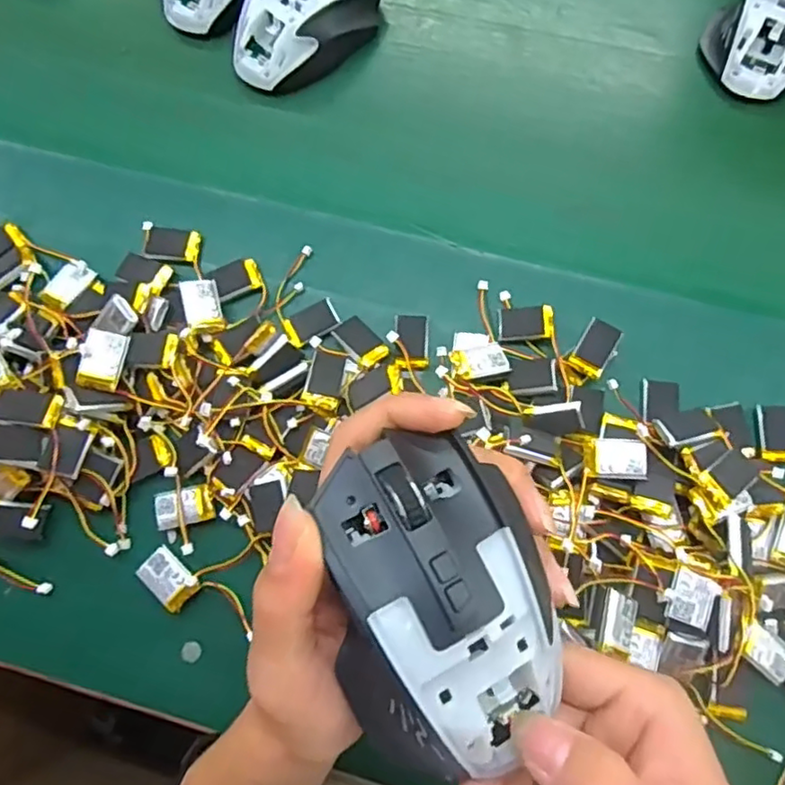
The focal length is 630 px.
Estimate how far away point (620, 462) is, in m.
0.324
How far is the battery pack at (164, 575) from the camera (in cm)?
34.4
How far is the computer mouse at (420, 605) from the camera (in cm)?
20.1
